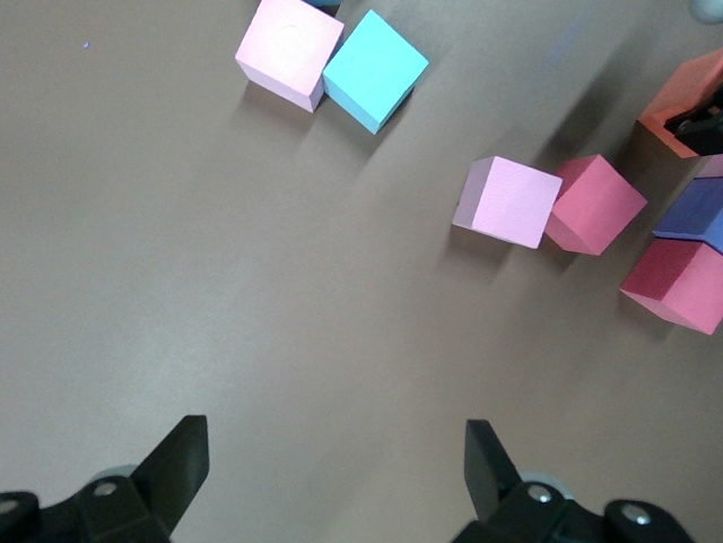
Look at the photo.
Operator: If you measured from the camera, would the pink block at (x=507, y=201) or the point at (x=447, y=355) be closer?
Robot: the pink block at (x=507, y=201)
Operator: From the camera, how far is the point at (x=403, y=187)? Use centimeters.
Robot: The camera is 40.8cm from the point at (x=403, y=187).
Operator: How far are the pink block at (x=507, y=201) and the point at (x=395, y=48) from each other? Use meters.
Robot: They're about 0.147m apart.
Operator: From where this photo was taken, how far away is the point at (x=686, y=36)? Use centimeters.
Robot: About 39.7cm.
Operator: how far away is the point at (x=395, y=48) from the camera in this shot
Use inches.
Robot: Its depth is about 13.0in.
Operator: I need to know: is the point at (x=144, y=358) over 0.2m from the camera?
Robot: yes
